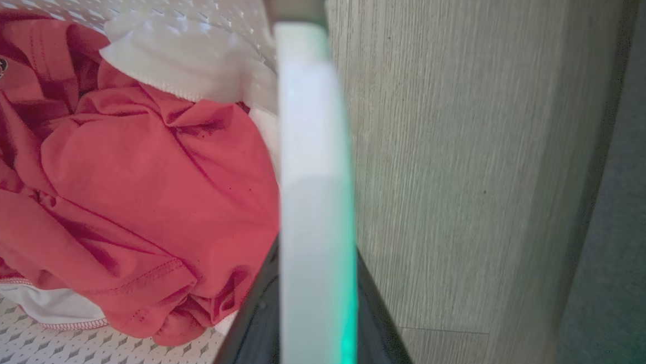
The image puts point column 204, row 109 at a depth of 0.148 m.
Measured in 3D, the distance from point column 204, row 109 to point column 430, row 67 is 0.149 m.
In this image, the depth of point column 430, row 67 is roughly 0.186 m.
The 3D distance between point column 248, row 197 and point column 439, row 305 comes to 0.168 m.
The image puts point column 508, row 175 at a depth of 0.191 m.
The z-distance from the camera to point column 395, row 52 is 0.189 m.
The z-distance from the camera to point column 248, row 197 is 0.159 m.
